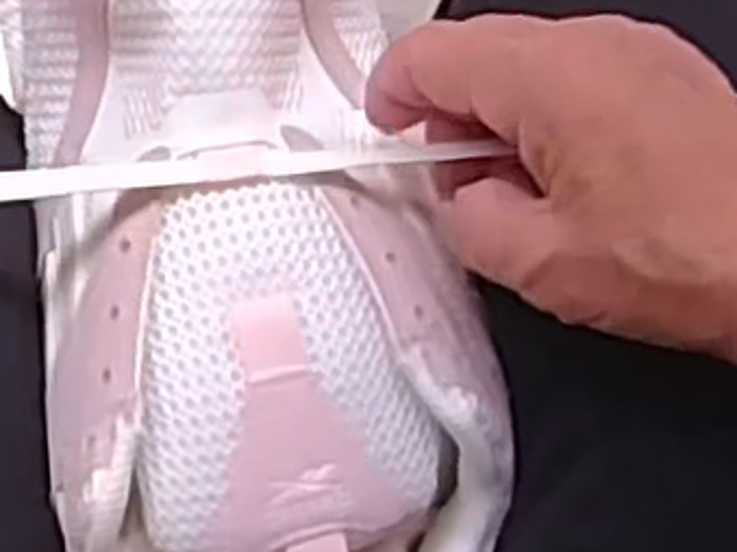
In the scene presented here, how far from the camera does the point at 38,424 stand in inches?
14.99

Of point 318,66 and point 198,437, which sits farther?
point 318,66

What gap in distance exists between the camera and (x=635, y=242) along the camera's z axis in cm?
31.0

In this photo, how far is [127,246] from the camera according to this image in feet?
1.171

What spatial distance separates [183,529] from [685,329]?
0.437ft

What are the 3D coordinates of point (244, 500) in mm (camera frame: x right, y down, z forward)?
(-31, 56, 354)

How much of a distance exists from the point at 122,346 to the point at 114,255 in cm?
2.4

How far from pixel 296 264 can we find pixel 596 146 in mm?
86

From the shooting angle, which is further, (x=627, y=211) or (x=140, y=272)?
(x=140, y=272)

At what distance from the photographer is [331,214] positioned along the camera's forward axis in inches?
14.32

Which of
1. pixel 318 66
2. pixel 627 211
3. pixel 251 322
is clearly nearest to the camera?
pixel 627 211

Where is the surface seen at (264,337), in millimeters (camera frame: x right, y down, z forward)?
(-26, 15, 352)

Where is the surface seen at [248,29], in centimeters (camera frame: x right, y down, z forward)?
(-3.1, -6.4, 36.7)

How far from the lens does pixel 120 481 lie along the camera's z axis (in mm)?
344

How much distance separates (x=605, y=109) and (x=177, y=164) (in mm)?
111

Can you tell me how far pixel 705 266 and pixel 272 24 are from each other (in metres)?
0.135

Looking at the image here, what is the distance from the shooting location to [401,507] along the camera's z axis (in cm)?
36.4

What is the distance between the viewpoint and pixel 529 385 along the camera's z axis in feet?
1.281

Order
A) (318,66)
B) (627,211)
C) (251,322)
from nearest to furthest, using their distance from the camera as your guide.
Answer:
(627,211) < (251,322) < (318,66)

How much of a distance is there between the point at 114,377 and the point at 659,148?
0.466ft

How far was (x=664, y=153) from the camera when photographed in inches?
12.20

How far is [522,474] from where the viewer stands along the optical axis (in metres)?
0.392

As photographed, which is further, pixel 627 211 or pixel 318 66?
pixel 318 66
